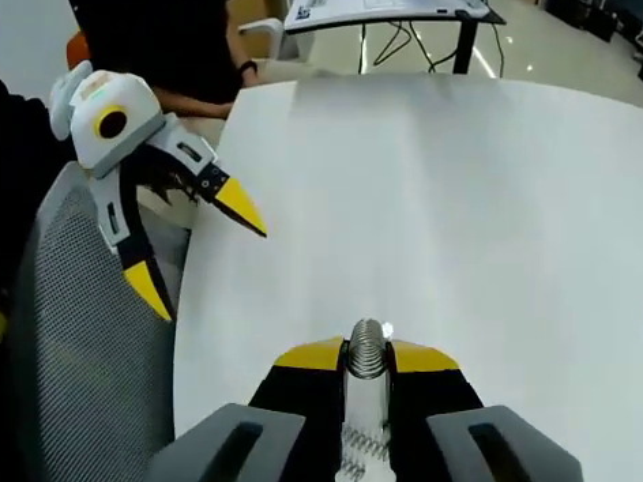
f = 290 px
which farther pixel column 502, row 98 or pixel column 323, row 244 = pixel column 502, row 98
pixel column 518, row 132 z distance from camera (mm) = 320
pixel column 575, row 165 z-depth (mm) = 281
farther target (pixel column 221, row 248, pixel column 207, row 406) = pixel column 221, row 248
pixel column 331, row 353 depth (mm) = 98
